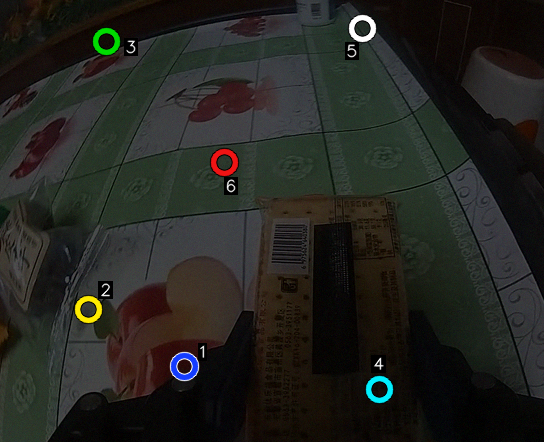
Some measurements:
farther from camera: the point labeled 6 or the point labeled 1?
The point labeled 6
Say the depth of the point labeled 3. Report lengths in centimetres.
Roughly 95.2 cm
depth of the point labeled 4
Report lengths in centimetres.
Roughly 8.3 cm
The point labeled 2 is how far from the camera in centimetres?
Roughly 14.6 cm
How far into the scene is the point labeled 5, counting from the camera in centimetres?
Roughly 29.5 cm
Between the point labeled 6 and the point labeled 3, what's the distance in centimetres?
Roughly 112.5 cm
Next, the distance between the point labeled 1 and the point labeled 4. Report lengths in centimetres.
Roughly 7.8 cm
